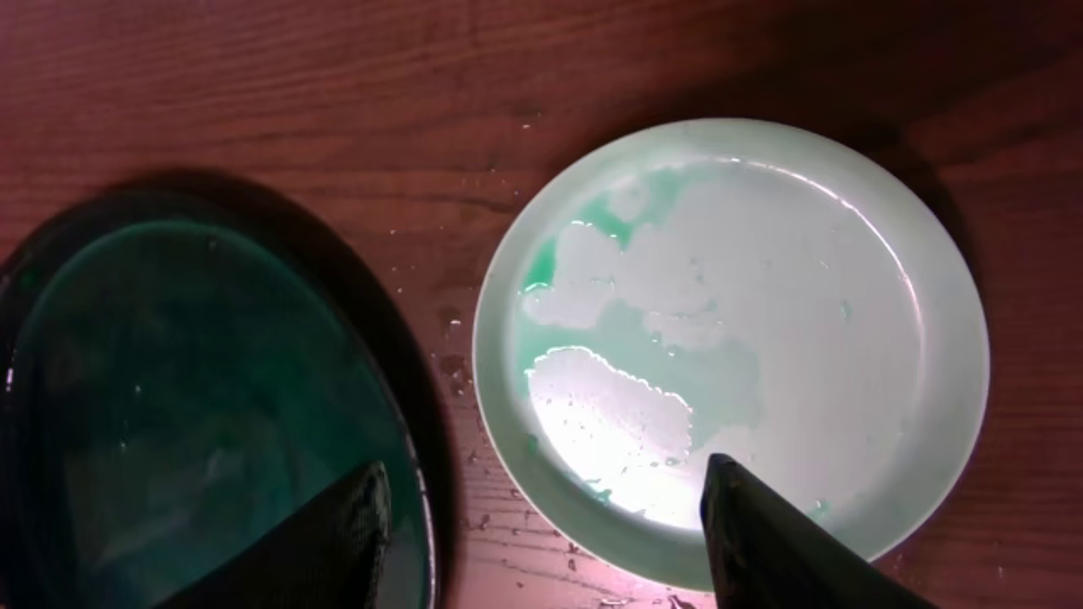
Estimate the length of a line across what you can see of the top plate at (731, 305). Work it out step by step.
Real span ≈ 18.8 cm
Opposite edges: (479, 396), (978, 302)
Span in the image = √((978 − 479)² + (396 − 302)²) = 508 px
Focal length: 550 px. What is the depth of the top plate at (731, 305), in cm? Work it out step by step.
Distance = focal length × real span ÷ span in the image = 550 × 18.8 ÷ 508 = 20.4 cm
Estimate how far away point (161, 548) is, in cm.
34.5
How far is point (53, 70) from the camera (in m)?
0.335
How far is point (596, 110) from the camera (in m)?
0.238
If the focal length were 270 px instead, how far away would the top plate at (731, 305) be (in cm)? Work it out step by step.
Distance = focal length × real span ÷ span in the image = 270 × 18.8 ÷ 508 = 10.0 cm
